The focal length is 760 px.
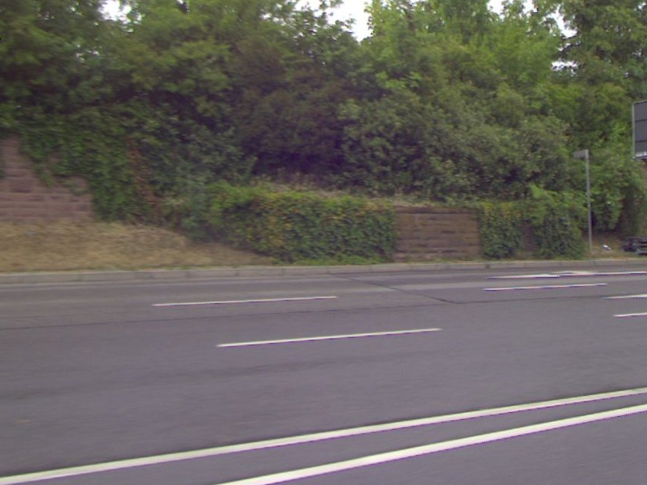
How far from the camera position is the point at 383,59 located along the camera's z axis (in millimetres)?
19602

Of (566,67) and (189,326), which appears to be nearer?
(189,326)

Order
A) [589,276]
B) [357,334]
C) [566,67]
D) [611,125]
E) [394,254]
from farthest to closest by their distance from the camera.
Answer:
[566,67] → [611,125] → [394,254] → [589,276] → [357,334]

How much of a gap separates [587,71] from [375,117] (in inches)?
370

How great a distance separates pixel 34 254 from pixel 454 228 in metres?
9.61

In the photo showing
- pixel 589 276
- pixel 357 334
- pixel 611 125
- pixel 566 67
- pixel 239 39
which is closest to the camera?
pixel 357 334

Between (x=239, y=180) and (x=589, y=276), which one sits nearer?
(x=589, y=276)

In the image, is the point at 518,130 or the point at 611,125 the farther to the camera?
the point at 611,125

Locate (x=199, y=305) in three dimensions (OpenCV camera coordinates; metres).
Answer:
(-1.78, 0.87, 11.00)

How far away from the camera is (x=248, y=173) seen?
18.3 m

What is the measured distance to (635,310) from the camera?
437 inches

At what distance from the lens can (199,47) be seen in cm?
1799

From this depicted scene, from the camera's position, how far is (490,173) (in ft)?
65.1

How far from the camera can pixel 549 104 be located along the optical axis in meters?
23.7

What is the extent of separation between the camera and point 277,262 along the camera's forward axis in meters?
16.0

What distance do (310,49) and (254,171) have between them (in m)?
3.51

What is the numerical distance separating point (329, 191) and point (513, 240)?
197 inches

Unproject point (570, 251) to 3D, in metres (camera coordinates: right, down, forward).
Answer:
(6.47, 0.22, 19.77)

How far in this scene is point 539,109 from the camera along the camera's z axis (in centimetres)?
2311

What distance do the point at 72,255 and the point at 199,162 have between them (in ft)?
13.9

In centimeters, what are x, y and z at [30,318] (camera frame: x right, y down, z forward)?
(-374, 92, 975)

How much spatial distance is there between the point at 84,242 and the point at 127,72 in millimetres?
4175

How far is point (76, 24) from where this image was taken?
1660 cm
